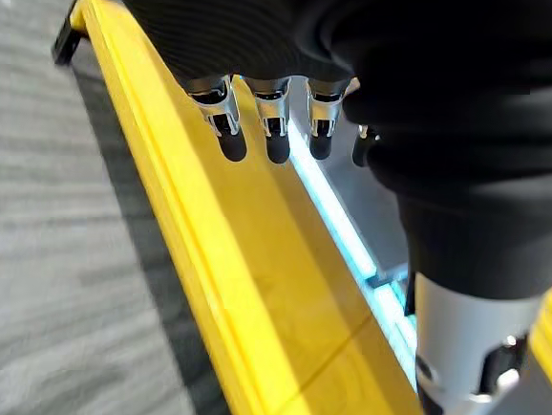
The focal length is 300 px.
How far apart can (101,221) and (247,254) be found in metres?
0.312

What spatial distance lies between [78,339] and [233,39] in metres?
0.562

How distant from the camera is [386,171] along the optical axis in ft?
0.208

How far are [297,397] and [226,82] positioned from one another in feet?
1.613

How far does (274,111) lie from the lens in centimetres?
16.3

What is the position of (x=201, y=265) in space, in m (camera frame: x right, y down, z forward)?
(-0.114, 0.088, 0.459)

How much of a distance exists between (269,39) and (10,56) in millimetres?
895

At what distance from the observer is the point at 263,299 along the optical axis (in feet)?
1.754

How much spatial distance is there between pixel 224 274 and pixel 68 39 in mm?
713

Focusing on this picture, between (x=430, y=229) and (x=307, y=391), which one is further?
(x=307, y=391)

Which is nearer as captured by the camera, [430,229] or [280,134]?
[430,229]

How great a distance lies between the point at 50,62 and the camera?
2.539 ft

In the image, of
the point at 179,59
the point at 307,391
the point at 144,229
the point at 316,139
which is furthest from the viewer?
the point at 144,229

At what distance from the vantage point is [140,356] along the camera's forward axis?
0.534 metres

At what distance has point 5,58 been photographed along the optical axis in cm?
68.5

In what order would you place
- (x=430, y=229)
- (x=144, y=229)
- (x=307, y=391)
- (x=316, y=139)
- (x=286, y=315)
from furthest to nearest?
(x=144, y=229), (x=286, y=315), (x=307, y=391), (x=316, y=139), (x=430, y=229)

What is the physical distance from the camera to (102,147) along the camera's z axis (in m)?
0.742

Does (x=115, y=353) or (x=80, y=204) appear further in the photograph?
(x=80, y=204)

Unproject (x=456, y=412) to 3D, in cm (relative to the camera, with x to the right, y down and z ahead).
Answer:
(4.3, 4.9, 6.8)

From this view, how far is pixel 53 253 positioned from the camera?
0.532 meters

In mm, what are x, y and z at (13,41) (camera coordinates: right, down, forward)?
(-600, -380, 728)

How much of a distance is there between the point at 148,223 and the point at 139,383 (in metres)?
0.338

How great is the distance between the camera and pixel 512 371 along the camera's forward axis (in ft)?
0.199
